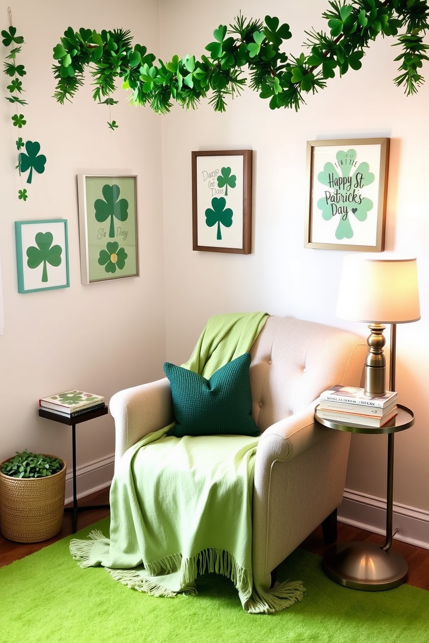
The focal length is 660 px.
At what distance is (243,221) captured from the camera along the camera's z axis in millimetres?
3354

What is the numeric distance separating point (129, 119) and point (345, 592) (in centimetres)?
248

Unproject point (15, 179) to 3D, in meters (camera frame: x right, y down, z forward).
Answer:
(-0.88, -0.63, 2.93)

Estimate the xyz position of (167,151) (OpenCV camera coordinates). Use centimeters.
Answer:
(-26, -94, 367)

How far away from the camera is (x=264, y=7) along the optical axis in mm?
3139

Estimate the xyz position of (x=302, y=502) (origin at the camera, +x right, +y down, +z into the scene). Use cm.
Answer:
(35, 71, 261)

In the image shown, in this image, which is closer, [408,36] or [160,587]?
[408,36]

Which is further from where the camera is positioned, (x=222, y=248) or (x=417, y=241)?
(x=222, y=248)

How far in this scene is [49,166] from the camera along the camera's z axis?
3.07 m

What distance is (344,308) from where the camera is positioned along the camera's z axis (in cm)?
253

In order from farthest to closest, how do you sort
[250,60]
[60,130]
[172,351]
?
[172,351] > [60,130] > [250,60]

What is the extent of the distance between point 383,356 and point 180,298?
1.46 metres

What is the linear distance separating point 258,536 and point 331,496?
0.56m

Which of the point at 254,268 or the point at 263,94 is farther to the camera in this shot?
the point at 254,268

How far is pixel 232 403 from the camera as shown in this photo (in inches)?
112

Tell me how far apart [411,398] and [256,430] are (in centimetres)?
71

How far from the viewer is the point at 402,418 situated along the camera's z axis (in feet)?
8.46

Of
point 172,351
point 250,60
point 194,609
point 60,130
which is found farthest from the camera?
point 172,351

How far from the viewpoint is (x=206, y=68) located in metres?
2.13

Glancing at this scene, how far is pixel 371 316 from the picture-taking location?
2.45 metres

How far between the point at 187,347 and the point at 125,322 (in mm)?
398

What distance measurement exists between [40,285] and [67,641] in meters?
1.54

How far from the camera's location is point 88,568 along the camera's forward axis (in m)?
2.73
